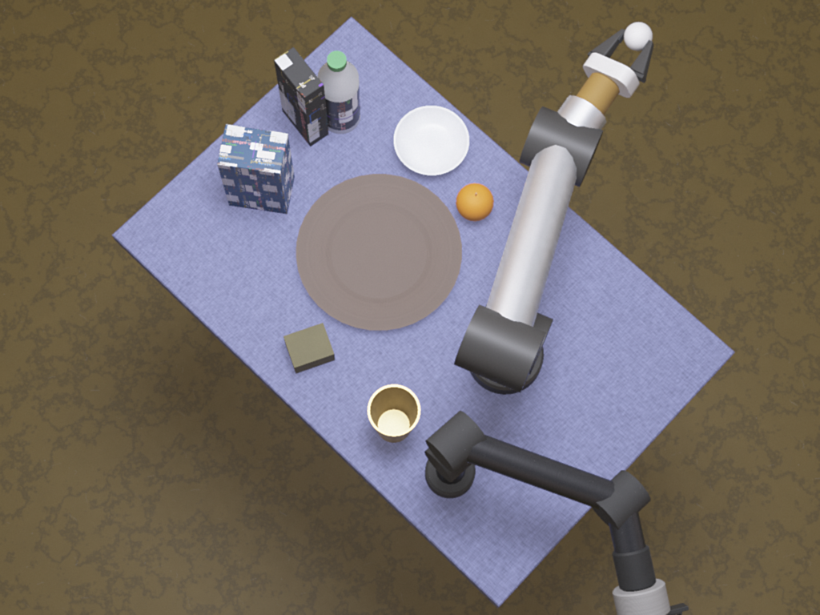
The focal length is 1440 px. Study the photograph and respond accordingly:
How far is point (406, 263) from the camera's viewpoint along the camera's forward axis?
7.635 ft

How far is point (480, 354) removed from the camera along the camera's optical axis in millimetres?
1936

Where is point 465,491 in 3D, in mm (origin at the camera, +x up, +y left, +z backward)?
(-280, -85, -2198)

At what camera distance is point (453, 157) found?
2.379 meters

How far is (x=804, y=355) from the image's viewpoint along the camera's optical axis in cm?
322.6

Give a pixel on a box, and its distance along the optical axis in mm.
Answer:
(302, 96), 2218 mm

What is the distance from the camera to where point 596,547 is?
3.091m

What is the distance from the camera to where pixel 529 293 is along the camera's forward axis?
1993mm

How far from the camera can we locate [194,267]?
91.52 inches

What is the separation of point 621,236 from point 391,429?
1229 millimetres

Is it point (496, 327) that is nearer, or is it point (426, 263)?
point (496, 327)

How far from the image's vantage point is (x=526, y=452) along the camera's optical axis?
200.3 cm

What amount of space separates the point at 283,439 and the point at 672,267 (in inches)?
37.83

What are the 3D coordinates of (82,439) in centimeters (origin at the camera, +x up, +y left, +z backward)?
(-28.7, 71.5, -314.6)

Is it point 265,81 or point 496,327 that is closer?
point 496,327

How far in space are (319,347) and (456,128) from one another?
0.444 m

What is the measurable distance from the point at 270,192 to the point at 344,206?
0.454 feet

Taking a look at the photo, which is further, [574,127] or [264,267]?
[264,267]
